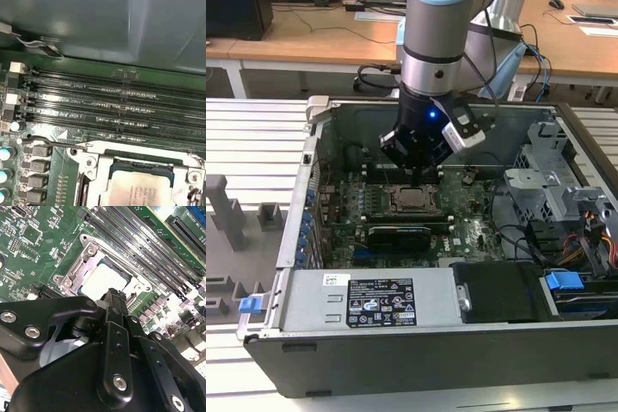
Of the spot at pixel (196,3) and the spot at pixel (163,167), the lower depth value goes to the spot at pixel (196,3).
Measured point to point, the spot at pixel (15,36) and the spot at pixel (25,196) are 0.11 metres apart.
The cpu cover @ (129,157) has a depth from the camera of 0.21 metres.
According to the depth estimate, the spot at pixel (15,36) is 0.19 metres from the camera.
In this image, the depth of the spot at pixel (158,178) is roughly 0.20 metres.
